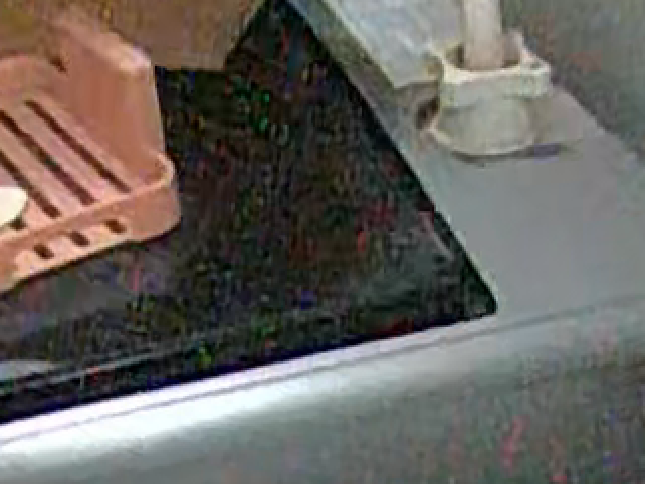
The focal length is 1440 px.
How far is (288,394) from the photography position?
0.41 meters

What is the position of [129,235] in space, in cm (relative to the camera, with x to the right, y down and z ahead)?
(-6.1, -0.2, 45.4)

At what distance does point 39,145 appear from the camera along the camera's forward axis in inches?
20.67

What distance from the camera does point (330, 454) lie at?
417mm

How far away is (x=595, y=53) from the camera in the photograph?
493mm

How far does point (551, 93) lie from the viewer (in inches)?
20.55

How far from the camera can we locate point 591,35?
48.1 centimetres

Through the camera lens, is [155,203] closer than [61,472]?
No

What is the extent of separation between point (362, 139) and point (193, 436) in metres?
0.18

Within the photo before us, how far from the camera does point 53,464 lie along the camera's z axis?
0.40 m

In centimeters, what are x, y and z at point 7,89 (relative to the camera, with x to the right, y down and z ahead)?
(-11.9, -5.8, 53.6)

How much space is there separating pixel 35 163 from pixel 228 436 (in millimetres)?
152

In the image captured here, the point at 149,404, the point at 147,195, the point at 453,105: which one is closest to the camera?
the point at 149,404

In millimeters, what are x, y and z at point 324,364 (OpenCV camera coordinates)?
(0, 35, 417)

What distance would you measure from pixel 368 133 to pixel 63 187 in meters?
0.13

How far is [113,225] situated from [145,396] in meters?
0.07

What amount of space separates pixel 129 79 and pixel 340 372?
0.13 m

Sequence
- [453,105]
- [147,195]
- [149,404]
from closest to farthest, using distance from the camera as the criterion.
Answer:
[149,404] < [147,195] < [453,105]

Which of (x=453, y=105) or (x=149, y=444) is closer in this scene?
(x=149, y=444)

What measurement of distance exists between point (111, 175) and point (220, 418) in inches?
4.28

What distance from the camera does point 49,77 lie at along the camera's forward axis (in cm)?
52.0

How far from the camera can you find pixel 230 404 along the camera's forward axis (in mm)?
412

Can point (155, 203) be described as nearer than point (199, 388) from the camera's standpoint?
No
